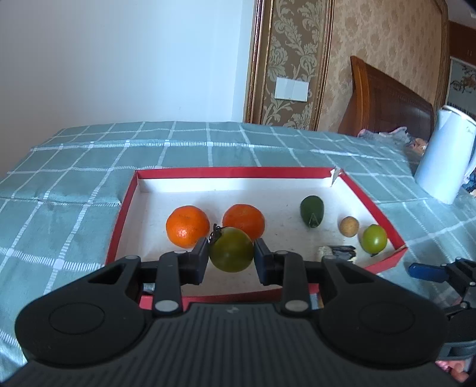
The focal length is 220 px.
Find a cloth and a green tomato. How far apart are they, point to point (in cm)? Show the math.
Cloth: at (62, 198), depth ≈ 25.7 cm
Green tomato: at (230, 246), depth ≈ 14.4 cm
Gap across the image ≈ 25.1 cm
Depth gap = 25.7 − 14.4 = 11.3 cm
Total distance = √(gap across the image² + depth gap²) = √(25.1² + 11.3²) = 27.5 cm
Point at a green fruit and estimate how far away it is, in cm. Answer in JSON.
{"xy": [311, 206], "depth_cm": 25.9}
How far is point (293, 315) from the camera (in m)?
0.057
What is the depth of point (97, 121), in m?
0.679
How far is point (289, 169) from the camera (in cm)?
32.3
